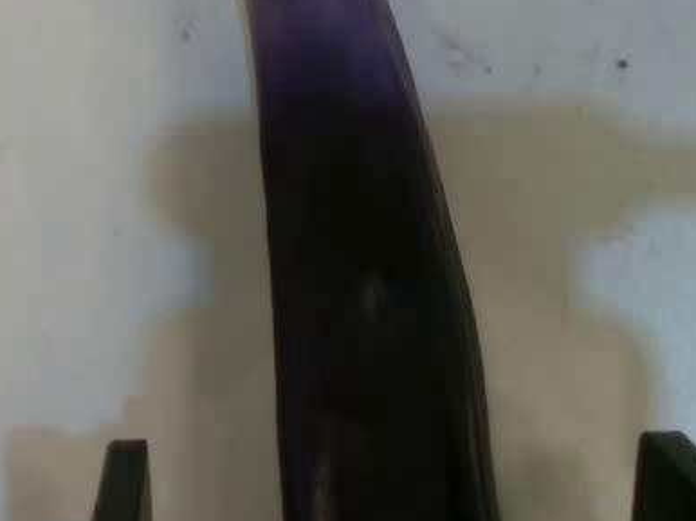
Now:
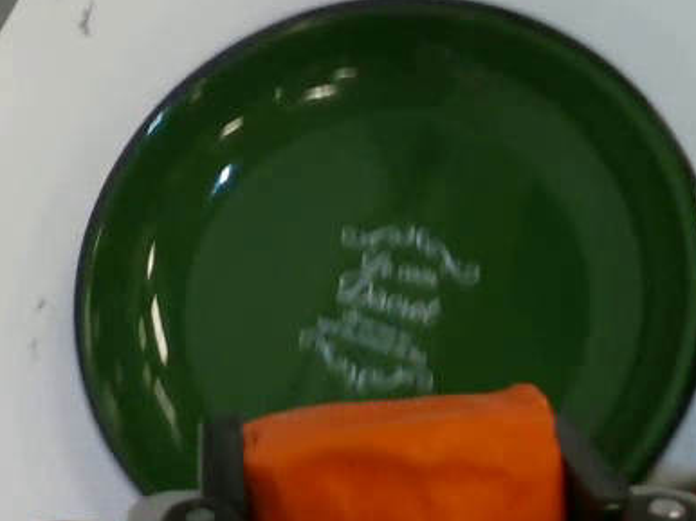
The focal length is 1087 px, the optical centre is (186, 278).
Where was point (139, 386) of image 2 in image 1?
out of view
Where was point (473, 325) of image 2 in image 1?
out of view
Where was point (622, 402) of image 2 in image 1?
out of view
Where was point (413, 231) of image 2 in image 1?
out of view
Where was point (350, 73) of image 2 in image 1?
out of view
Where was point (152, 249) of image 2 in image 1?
out of view
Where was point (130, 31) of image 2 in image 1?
out of view
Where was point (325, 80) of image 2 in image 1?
out of view
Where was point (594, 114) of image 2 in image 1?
out of view
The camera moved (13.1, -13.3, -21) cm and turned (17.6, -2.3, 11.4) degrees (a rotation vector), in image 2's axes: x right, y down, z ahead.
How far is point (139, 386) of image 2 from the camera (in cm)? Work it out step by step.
In image 1: out of view, so can't triangulate
Estimated depth ≈ 42.5 cm
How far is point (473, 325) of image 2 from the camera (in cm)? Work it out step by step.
In image 1: out of view, so can't triangulate
Estimated depth ≈ 39.8 cm
